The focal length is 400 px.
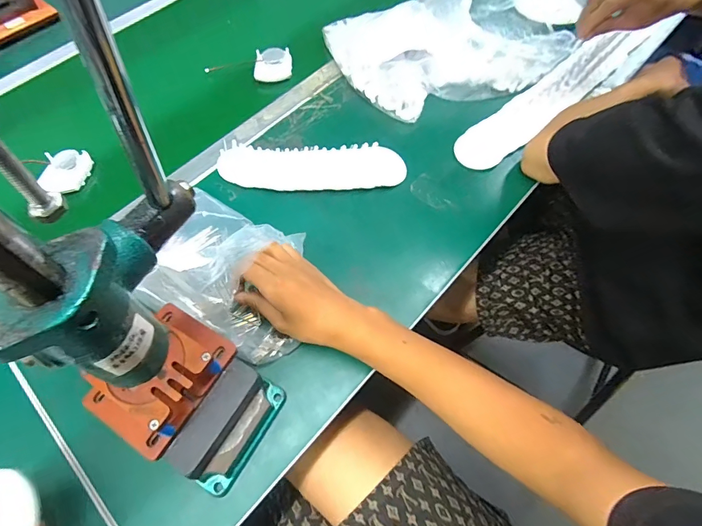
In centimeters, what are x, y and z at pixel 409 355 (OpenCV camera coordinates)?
(5.4, 8.9, 39.0)

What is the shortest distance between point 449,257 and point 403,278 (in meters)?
0.062

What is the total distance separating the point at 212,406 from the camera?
13.28 inches

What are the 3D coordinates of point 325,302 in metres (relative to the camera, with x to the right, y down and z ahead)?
(-0.027, 0.039, 0.391)

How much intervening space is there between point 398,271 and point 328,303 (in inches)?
4.79

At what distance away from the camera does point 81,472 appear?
0.349 metres

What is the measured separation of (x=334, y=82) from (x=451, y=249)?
1.118 feet

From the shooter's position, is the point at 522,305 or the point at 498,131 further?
the point at 522,305

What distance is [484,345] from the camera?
1209 mm

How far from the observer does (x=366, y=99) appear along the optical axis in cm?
61.6

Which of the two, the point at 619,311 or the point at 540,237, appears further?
the point at 540,237

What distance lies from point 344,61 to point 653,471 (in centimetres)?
123.2

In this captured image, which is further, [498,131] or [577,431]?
[498,131]

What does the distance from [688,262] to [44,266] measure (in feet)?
2.125

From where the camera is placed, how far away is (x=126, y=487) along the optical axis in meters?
0.350

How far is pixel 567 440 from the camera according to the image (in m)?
0.359

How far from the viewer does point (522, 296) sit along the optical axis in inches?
27.47

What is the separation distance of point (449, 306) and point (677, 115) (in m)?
0.458

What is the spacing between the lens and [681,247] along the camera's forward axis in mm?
509

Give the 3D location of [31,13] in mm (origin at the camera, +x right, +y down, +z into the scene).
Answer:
(-643, -503, 724)

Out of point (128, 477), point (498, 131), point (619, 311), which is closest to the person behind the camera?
point (128, 477)

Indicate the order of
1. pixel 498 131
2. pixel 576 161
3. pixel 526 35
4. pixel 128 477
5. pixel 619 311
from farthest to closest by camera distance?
pixel 526 35
pixel 619 311
pixel 498 131
pixel 576 161
pixel 128 477

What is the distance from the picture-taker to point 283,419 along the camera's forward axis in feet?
1.268
